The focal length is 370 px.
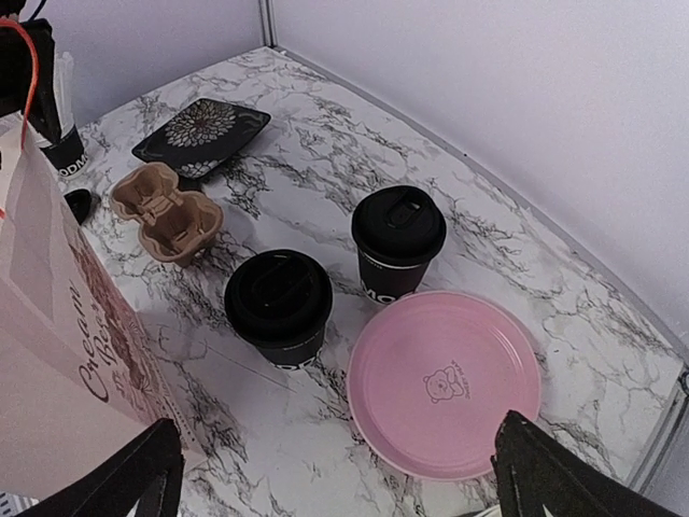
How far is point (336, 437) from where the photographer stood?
0.33m

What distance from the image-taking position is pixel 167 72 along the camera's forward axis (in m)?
0.80

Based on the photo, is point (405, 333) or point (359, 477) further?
point (405, 333)

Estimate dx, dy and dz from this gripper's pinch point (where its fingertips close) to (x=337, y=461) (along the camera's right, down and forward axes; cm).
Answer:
(0.1, 14.1, 22.0)

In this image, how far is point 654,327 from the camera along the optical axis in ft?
1.23

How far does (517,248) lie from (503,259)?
3.1 cm

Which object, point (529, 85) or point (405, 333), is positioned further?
point (529, 85)

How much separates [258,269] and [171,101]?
0.62m

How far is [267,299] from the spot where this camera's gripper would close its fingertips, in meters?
0.20

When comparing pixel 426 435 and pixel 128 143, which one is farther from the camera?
pixel 128 143

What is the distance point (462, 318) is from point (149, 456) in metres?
0.36

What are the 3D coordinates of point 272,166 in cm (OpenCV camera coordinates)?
(-9.7, -13.9, 56.1)

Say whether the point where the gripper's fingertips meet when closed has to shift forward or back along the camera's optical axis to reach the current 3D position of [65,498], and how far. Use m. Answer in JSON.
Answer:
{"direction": "back", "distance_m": 0.044}

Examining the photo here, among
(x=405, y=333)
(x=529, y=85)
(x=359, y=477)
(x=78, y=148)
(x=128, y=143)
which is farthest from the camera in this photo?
(x=128, y=143)

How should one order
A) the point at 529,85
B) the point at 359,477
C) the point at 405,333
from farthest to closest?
the point at 529,85, the point at 405,333, the point at 359,477

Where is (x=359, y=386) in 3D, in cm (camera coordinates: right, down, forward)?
(2.3, 12.6, 34.6)

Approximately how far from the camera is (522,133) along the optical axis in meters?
0.48

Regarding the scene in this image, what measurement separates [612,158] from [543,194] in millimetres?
135

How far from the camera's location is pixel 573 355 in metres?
0.36

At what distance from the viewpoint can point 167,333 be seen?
1.292ft

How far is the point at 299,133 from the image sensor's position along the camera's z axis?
2.008 ft

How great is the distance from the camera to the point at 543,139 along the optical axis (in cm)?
45.3

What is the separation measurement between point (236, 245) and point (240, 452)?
0.845ft

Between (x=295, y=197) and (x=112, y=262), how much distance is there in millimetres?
279

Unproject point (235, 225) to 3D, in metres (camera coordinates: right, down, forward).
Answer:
(-0.136, -0.041, 0.489)

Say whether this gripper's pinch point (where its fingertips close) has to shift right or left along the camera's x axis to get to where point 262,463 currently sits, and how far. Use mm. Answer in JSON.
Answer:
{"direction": "left", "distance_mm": 71}

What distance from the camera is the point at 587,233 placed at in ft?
1.50
